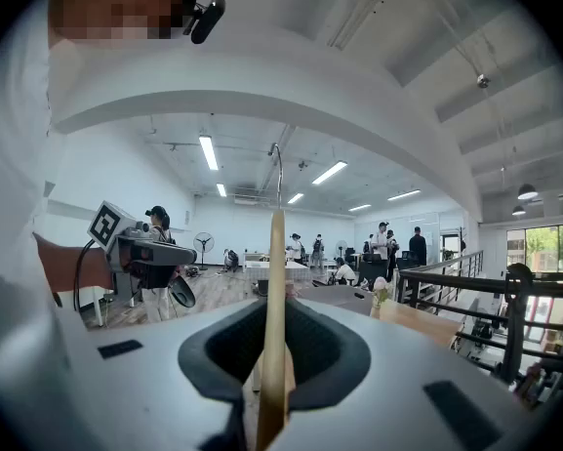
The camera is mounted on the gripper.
Measured from the camera, the surface at (x=255, y=153) is 3.4 m away.
Seen from the camera, the surface at (x=190, y=139) lies at a depth of 2.6 m.
Of the surface at (x=321, y=105) and the surface at (x=185, y=129), the one in front from the camera's view is the surface at (x=321, y=105).
The distance from the surface at (x=255, y=153) to the surface at (x=321, y=105) is 2.8 m.
The nearer to the camera, of the surface at (x=324, y=191) and the surface at (x=171, y=191), is the surface at (x=171, y=191).
Between the surface at (x=324, y=191) and the surface at (x=247, y=257), the distance is 4.1 m.
The camera's distance to the surface at (x=247, y=257) comes out to 5.3 m.
